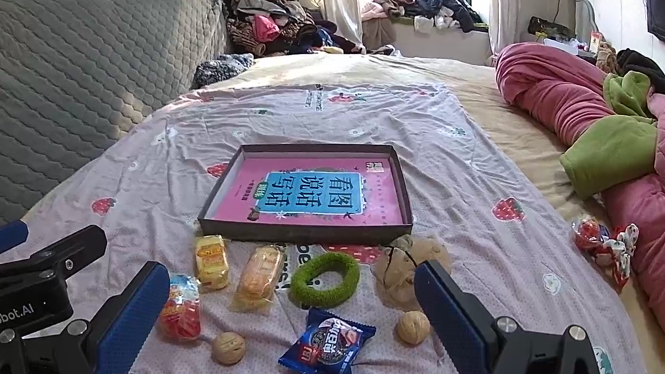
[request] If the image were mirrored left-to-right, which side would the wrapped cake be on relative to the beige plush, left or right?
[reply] right
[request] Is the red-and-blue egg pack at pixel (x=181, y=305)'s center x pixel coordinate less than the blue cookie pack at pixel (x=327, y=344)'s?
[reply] yes
